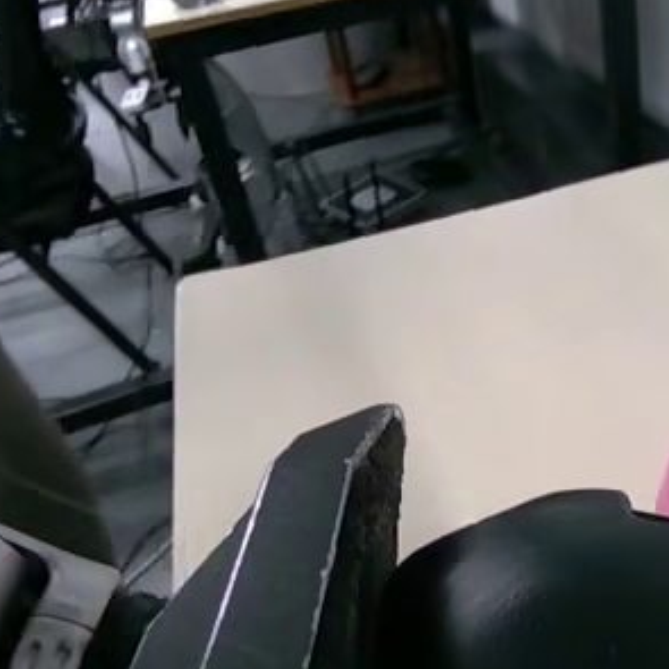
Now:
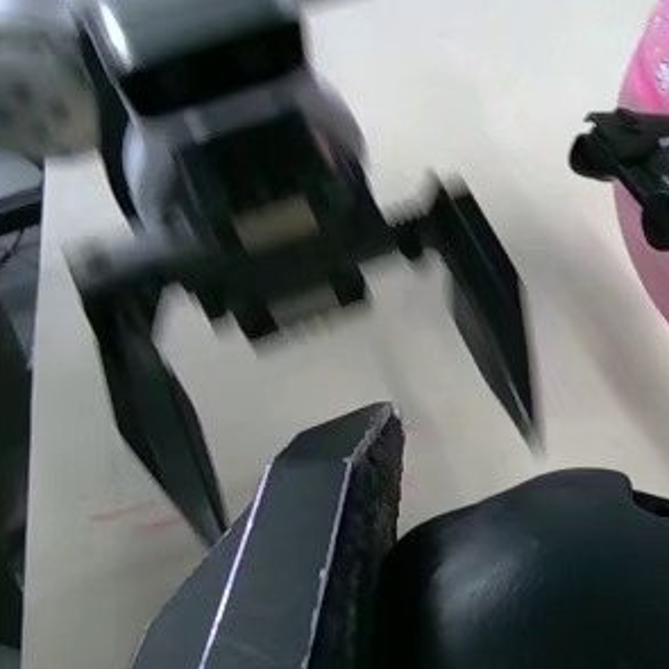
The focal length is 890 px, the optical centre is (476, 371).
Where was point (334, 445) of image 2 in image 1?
on the gripper
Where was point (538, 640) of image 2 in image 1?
on the gripper
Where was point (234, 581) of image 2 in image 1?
on the gripper
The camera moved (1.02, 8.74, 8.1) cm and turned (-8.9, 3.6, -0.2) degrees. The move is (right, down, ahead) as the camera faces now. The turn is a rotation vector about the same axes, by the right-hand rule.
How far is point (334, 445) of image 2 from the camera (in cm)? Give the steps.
In image 1: it moves with the camera, so can't triangulate
Estimated depth ≈ 8.4 cm
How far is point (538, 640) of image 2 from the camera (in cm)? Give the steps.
In image 1: it moves with the camera, so can't triangulate
Estimated depth ≈ 7.2 cm
